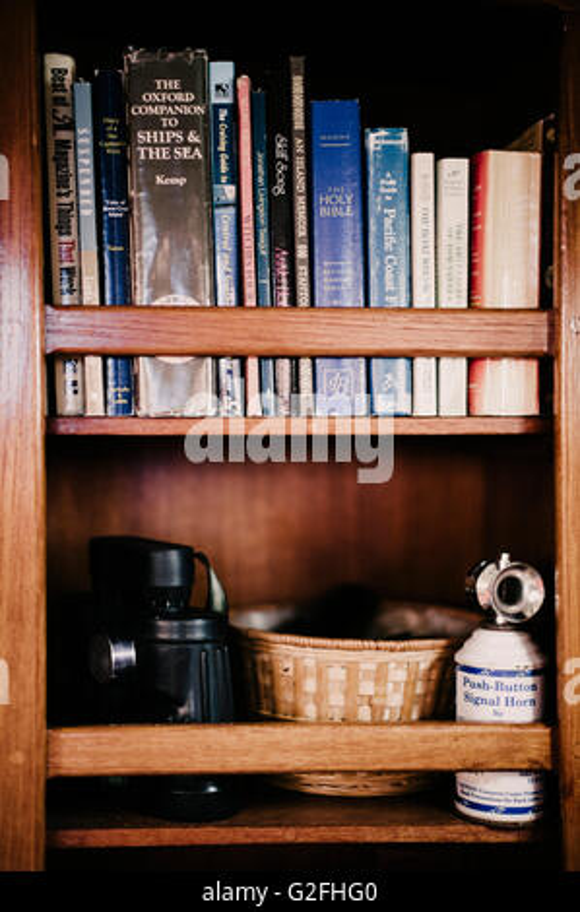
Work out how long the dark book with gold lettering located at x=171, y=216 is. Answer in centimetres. 24.3 cm
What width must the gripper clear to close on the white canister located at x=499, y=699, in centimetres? 5.5 cm
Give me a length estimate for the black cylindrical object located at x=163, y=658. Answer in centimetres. 19.5 cm
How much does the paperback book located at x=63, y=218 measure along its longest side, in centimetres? 24.1 cm
